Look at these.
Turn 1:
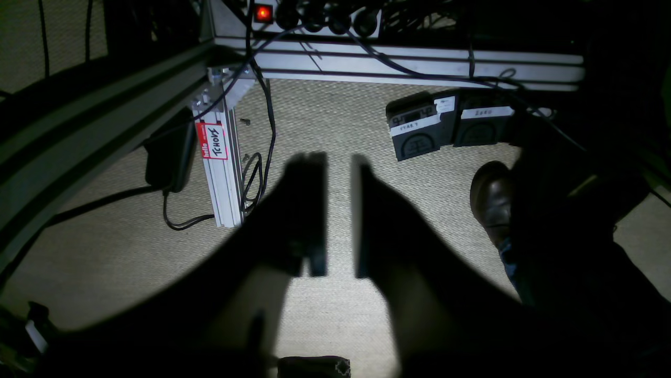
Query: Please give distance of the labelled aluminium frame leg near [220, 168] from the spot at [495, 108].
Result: 21.5 inches
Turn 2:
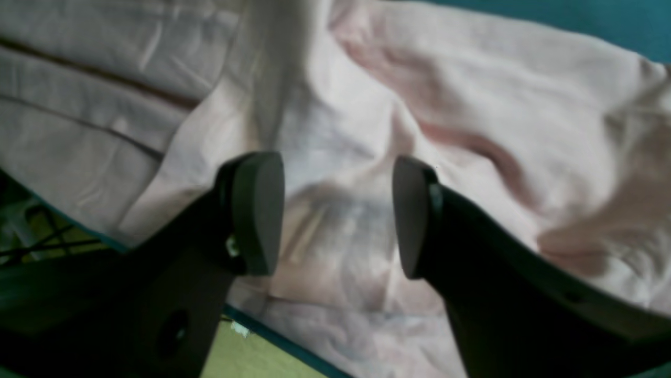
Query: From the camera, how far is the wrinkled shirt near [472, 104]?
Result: 6.3 inches
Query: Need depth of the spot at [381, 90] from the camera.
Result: 6.1 inches
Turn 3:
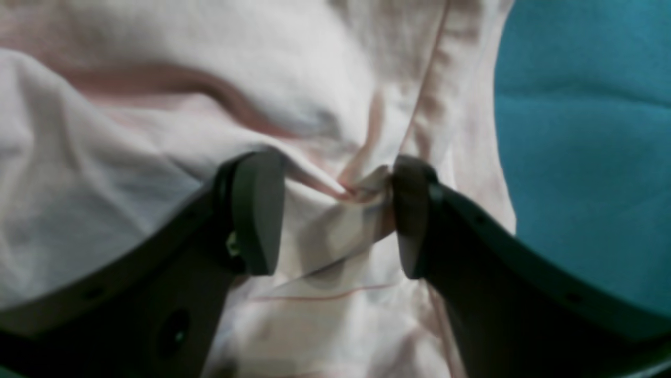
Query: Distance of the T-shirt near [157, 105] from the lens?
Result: 3.8 inches
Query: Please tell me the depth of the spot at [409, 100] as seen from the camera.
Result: 4.9 inches
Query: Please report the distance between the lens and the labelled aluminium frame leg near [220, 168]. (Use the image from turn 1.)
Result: 22.4 inches
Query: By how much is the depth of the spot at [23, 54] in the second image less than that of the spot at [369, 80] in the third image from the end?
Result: 10.8 inches
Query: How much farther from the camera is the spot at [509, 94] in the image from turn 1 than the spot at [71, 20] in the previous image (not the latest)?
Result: 11.9 inches
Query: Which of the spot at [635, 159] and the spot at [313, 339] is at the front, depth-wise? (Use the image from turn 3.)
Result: The spot at [313, 339]
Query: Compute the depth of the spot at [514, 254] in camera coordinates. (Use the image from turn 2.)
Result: 2.4 inches
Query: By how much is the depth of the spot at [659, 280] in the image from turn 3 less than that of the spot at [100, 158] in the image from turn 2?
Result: 1.4 inches
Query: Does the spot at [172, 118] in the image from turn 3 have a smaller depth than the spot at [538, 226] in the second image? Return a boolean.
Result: True
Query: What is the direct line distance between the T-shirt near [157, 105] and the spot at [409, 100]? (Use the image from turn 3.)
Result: 3.8 inches
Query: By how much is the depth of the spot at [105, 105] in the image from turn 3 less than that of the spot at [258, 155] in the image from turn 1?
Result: 20.8 inches
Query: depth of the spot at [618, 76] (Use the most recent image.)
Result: 6.0 inches
